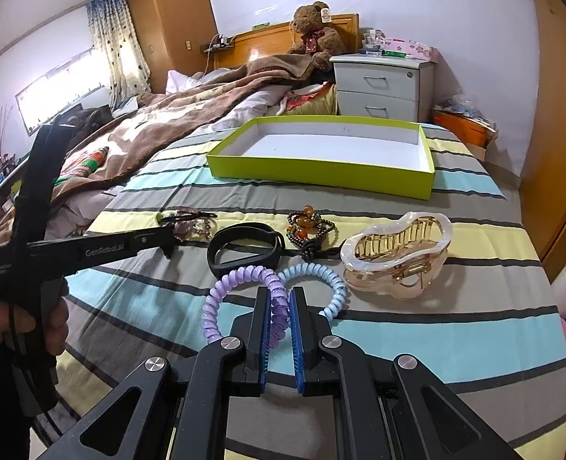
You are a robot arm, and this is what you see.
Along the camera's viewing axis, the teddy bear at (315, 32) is 37.9 inches out.
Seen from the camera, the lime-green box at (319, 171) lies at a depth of 10.0 inches.
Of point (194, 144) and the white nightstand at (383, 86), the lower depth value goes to point (194, 144).
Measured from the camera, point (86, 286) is 8.2 inches away.
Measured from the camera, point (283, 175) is 10.9 inches away.
